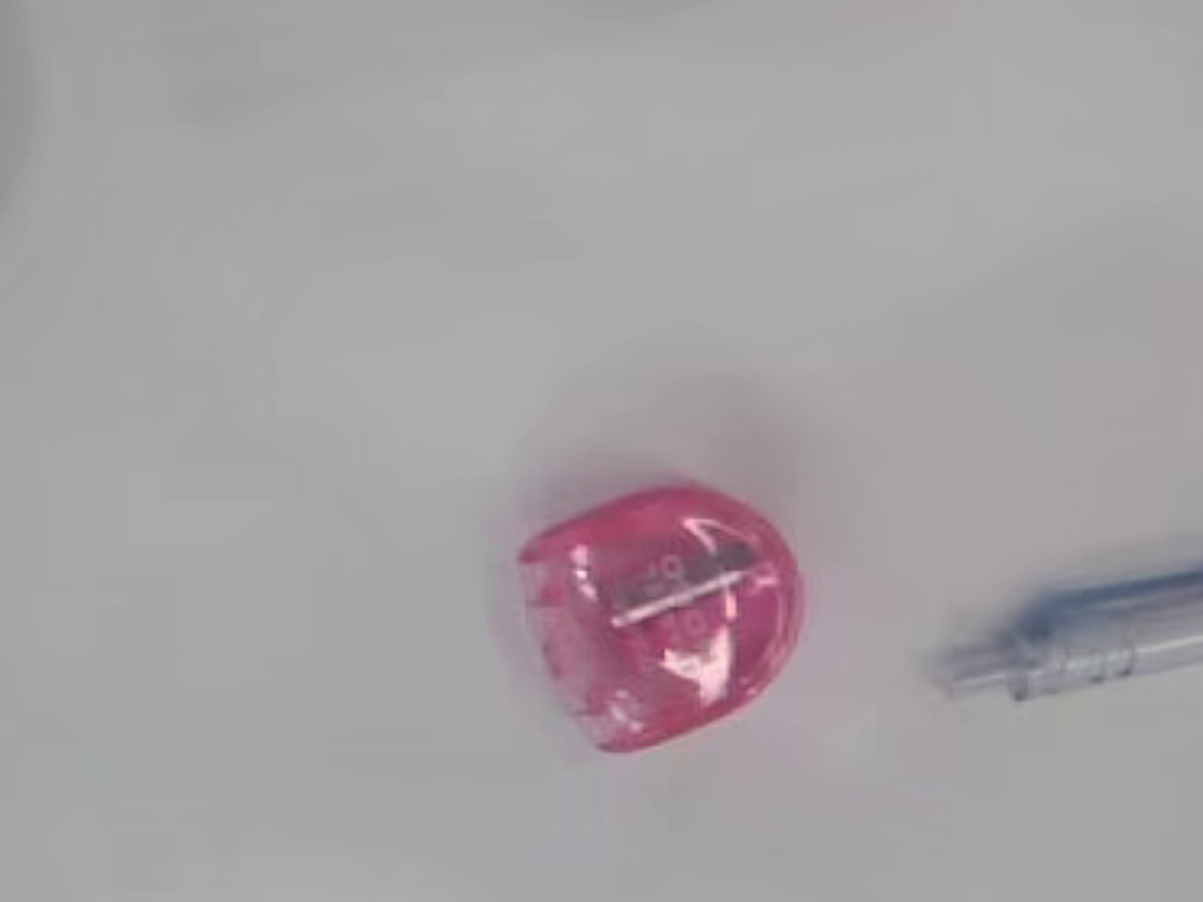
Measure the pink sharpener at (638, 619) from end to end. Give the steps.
Actual size ≈ 4.0 cm
Endpoints: (546, 657), (793, 558)
Size in pixels = √((793 − 546)² + (657 − 558)²) = 266 px
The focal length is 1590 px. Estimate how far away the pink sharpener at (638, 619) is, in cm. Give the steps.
Depth = focal length × actual size / size in pixels = 1590 × 4.0 / 266 = 23.9 cm
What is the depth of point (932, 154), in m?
0.249
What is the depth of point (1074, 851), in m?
0.269
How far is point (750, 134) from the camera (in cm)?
24.4
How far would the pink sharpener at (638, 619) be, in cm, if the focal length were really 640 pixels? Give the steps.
Depth = focal length × actual size / size in pixels = 640 × 4.0 / 266 = 9.6 cm
